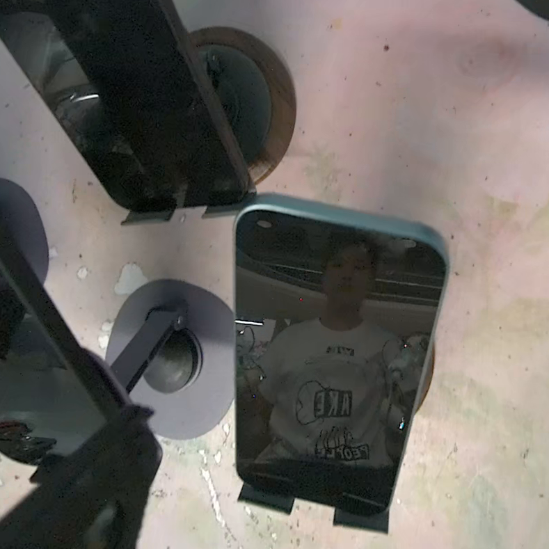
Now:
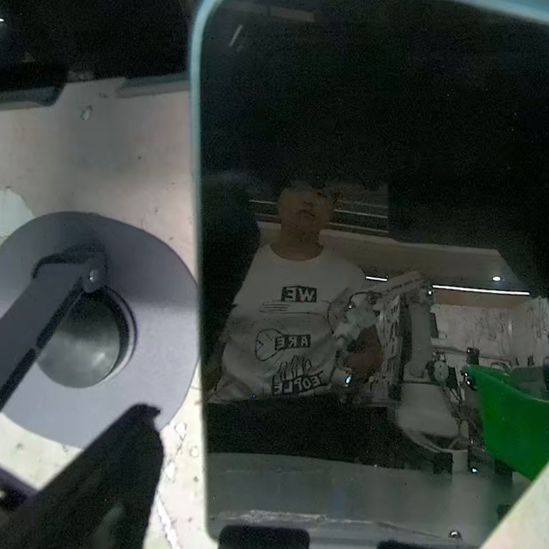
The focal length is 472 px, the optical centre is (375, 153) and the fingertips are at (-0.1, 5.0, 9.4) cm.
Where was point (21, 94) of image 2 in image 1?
[147, 215]
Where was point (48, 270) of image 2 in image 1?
[154, 315]
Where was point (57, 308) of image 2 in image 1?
[158, 339]
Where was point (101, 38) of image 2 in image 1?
[193, 180]
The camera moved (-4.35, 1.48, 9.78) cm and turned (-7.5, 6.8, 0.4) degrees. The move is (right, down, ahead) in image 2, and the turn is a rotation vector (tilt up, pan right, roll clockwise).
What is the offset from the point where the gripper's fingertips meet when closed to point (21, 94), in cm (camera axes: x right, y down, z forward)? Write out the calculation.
Match in image 1: (147, 215)
Lens distortion: small, but non-square pixels can throw off triangulation
Depth by eye ≈ 12.7 cm
Right of the camera = (x - centre x) · depth / focal length = (21 - 375) · 12.7 / 472 = -9.5 cm
Down from the camera = (y - centre y) · depth / focal length = (94 - 153) · 12.7 / 472 = -1.6 cm
From the fingertips = (right, down, depth) - fingertips = (-9.5, -1.6, 12.7) - (-0.1, 5.0, 9.4) = (-9.4, -6.6, 3.3) cm
Is that point where the fingertips would close? no
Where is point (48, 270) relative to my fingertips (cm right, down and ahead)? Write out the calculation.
Match in image 1: (154, 315)
Lens distortion: small
Corrected for the turn = (154, 315) rotated by (7.5, -6.8, -0.4) degrees = (92, 258)
Parallax in x = 92 - 48 = 44 px
Pixels from centre = 92 - 375 = -283 px
Depth = (focal length · move right - pixels from centre · move ahead) / parallax = (472 · (-4.35) - (-283) · 9.78) / 44 = (-2053.2 - (-2767.74)) / 44 = 714.54 / 44 = 16.2 cm
Right of the camera ≈ -11.3 cm
Down from the camera ≈ 3.8 cm
From the fingertips = (right, down, depth) - fingertips = (-11.3, 3.8, 16.2) - (-0.1, 5.0, 9.4) = (-11.2, -1.2, 6.8) cm
Is that point where the fingertips would close? no
